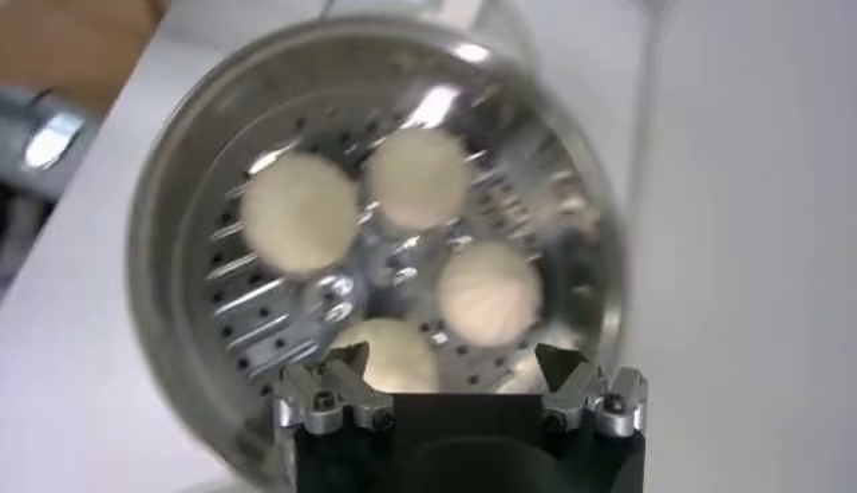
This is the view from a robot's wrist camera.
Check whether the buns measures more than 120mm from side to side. No
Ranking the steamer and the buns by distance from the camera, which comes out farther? The buns
